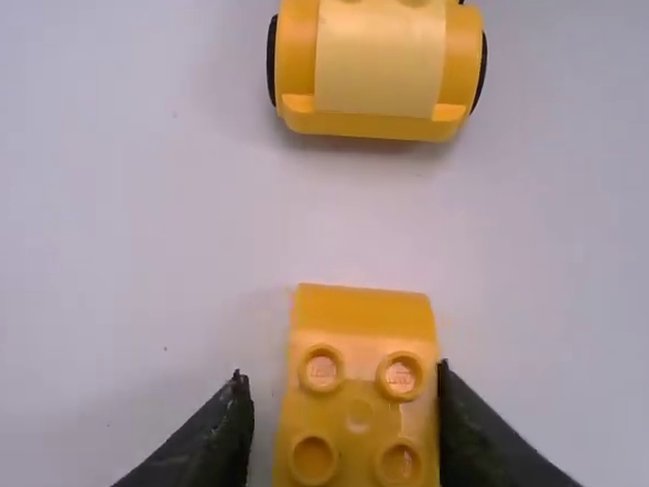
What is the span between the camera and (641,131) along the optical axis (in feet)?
0.461

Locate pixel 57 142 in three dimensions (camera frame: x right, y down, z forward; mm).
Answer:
(-84, -32, 136)

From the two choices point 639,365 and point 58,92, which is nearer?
point 639,365

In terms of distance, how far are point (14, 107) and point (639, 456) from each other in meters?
0.205

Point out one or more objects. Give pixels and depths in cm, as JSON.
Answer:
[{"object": "orange block", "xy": [358, 415], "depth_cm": 8.5}]

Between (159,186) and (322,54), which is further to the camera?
(159,186)

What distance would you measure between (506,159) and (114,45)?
5.56 inches

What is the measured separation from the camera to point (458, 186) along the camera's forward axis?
131 mm

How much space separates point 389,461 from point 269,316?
4.7 centimetres

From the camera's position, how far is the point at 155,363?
109mm

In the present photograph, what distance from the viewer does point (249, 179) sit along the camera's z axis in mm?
131

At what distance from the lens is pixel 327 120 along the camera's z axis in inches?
4.66

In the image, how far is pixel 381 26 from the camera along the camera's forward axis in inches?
4.14

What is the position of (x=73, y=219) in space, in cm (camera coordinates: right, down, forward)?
(-7.3, -0.7, 12.5)

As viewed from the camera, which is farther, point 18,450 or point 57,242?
point 57,242

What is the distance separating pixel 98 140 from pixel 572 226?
0.148 m

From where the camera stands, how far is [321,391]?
3.34 inches

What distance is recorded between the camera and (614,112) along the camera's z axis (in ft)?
0.472
